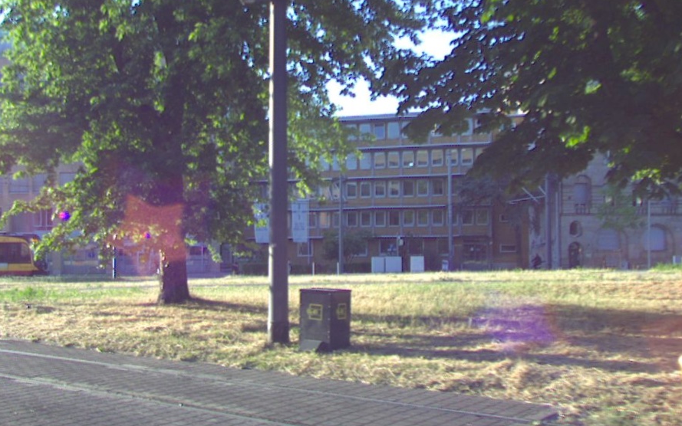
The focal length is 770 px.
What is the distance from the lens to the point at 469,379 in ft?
28.6

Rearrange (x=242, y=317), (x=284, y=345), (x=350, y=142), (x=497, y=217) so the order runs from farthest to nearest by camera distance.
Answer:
(x=497, y=217) > (x=350, y=142) > (x=242, y=317) > (x=284, y=345)

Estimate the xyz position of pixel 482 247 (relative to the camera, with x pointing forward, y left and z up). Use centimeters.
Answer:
(8220, -1424, -351)

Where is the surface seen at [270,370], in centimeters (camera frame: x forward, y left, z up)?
(983, 92, -199)

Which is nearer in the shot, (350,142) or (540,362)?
(540,362)

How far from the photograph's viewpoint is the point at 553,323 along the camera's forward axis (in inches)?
501

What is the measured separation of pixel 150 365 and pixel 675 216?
77.7m

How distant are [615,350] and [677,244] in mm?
75007

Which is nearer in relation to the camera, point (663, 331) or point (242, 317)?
point (663, 331)

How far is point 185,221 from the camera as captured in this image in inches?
556

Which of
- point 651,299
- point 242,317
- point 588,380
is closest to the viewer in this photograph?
point 588,380

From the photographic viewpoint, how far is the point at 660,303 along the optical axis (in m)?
15.7

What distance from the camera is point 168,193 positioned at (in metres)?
15.1

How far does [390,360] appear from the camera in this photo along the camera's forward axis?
9.90 m

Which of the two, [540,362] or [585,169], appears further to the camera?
[585,169]

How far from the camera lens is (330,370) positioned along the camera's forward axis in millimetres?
9572

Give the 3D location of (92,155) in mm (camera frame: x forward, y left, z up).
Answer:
(17032, 5711, 1298)

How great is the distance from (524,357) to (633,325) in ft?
10.9

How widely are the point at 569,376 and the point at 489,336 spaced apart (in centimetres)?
316

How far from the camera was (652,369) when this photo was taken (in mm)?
9016

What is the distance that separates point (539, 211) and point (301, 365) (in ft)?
225

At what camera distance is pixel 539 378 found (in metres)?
8.68

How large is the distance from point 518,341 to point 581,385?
2.32 meters
